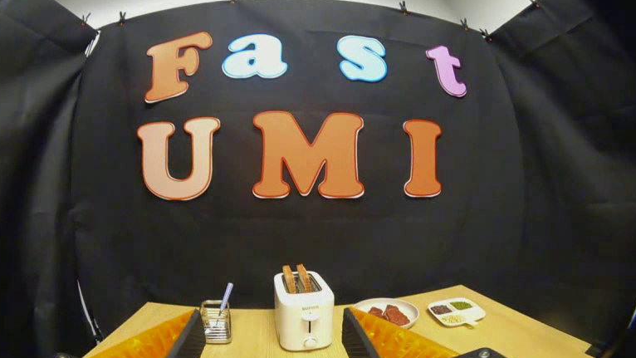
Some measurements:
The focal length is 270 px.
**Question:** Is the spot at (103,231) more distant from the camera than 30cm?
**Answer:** Yes.

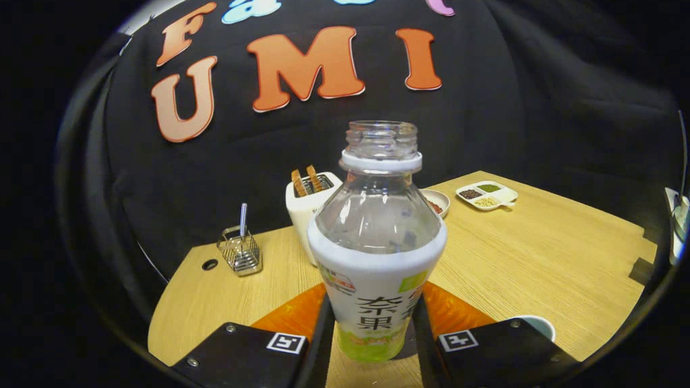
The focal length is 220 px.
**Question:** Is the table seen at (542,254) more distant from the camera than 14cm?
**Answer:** Yes.

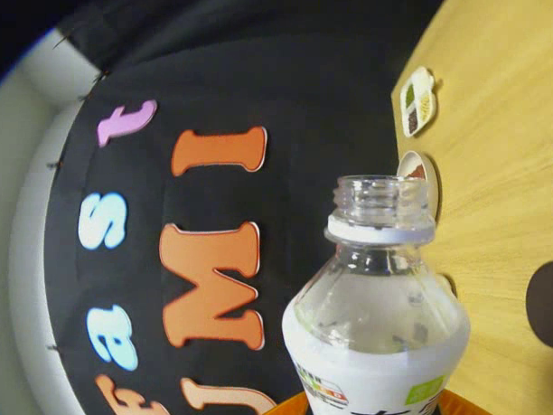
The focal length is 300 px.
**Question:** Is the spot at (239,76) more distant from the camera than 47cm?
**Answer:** Yes.

